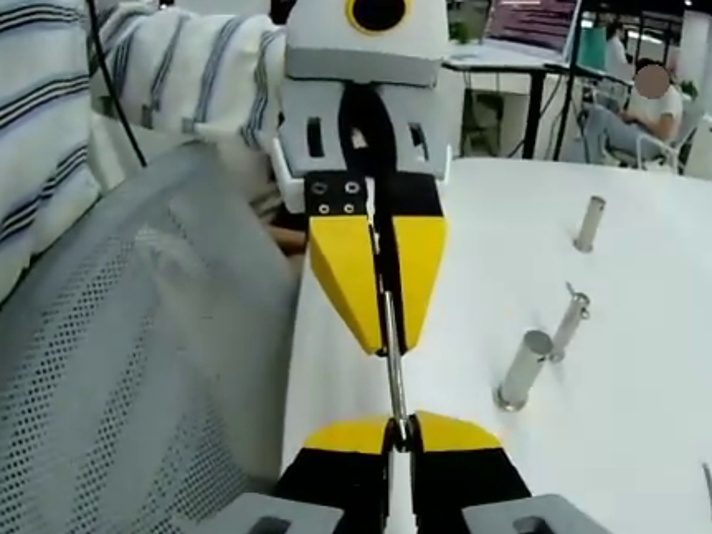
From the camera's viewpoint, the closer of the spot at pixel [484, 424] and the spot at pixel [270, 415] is the spot at pixel [484, 424].
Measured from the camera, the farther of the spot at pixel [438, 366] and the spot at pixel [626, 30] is the spot at pixel [626, 30].
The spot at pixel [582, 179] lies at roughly 19 in from the camera.
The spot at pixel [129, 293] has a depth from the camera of 7 in.
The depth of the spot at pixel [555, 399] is 8 in.
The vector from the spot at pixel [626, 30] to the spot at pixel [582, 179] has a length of 211 in.
